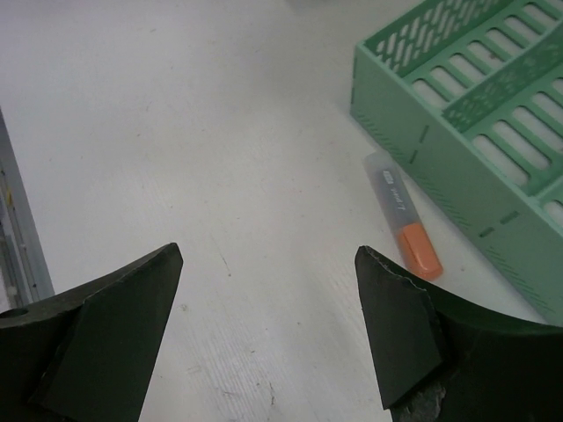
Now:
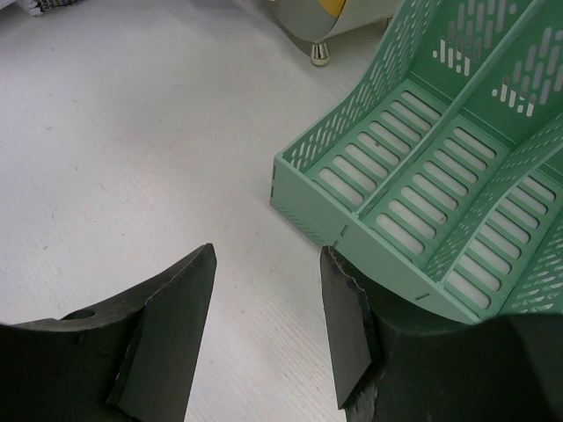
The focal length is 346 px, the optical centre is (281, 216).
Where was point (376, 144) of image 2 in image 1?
[493, 56]
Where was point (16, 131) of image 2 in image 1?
[127, 32]
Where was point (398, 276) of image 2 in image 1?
[482, 191]
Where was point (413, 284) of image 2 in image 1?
[498, 201]
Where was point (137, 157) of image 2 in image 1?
[225, 59]
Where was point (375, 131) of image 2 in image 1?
[494, 41]
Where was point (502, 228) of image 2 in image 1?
out of view
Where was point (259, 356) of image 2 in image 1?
[313, 261]
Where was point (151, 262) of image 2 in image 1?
[224, 158]
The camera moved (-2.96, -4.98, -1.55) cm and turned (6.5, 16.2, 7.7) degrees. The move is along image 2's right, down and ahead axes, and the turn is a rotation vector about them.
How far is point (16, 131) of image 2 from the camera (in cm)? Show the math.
In image 1: (127, 32)
Lens distortion: small
Corrected for the turn = (127, 32) rotated by (-6.5, -16.2, -7.7) degrees = (-24, 81)
Parallax in y = 81 - 131 = -50 px
Pixels from centre = 81 - 216 = -135 px
Depth = (focal length · move down - pixels from centre · move ahead) / parallax = (346 · (-4.98) - (-135) · (-1.55)) / (-50) = (-1723.08 - 209.25) / (-50) = -1932.33 / (-50) = 38.6 cm
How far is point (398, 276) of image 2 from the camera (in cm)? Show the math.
In image 1: (482, 191)
Lens distortion: small
Corrected for the turn = (482, 191) rotated by (-6.5, -16.2, -7.7) degrees = (365, 213)
Parallax in y = 213 - 276 = -63 px
Pixels from centre = 213 - 216 = -3 px
Depth = (focal length · move down - pixels from centre · move ahead) / parallax = (346 · (-4.98) - (-3) · (-1.55)) / (-63) = (-1723.08 - 4.65) / (-63) = -1727.73 / (-63) = 27.4 cm
